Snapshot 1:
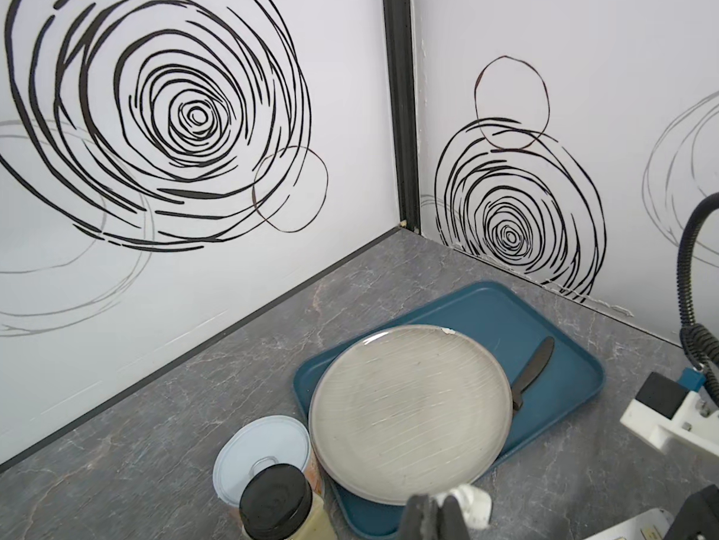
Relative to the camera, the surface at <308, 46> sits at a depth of 21.9 in.
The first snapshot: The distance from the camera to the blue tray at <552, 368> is 16.5 in.
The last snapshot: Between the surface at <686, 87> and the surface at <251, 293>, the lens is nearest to the surface at <686, 87>.
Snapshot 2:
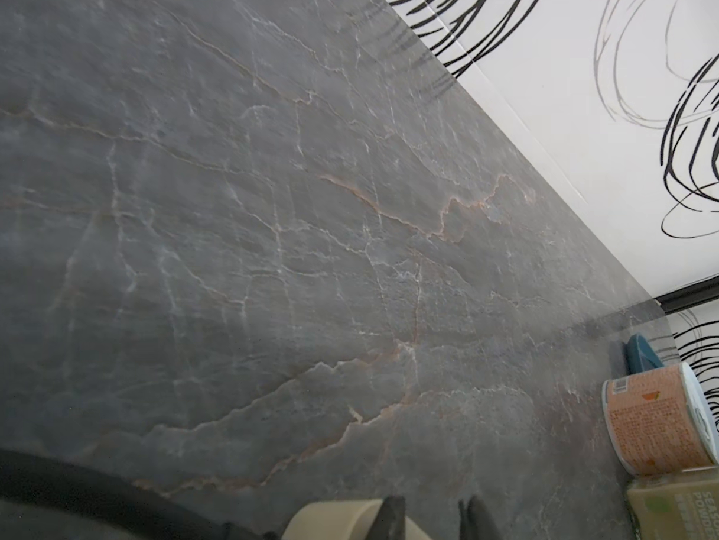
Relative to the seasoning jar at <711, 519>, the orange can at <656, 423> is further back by 1.6 in.
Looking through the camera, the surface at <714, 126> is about 15.1 in away.
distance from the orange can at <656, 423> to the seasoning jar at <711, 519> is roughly 2.4 in
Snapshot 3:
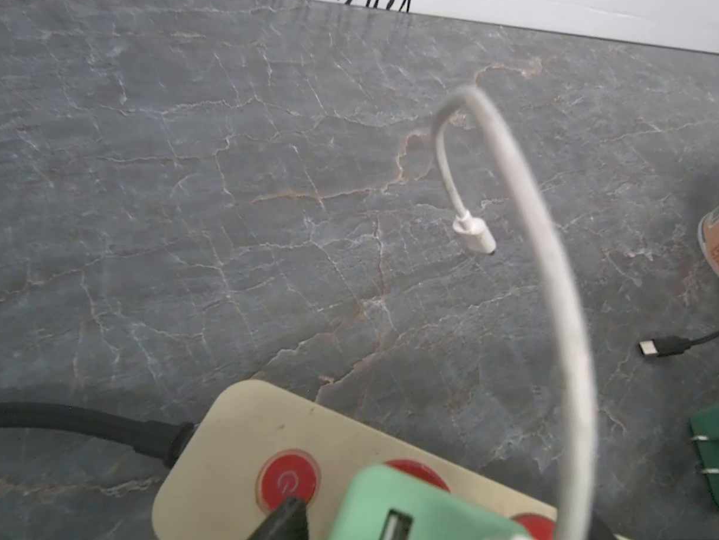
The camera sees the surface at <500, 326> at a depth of 7.3 in.
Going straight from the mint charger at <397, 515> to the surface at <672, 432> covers 6.7 in.
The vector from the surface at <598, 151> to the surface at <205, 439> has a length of 11.3 in.
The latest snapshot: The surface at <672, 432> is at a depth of 6.4 in.
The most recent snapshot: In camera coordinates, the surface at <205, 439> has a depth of 4.8 in.
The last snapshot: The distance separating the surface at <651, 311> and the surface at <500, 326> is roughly 3.8 in.
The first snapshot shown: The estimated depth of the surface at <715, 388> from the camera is 9.0 in.
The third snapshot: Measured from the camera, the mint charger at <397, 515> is 2.9 in away.
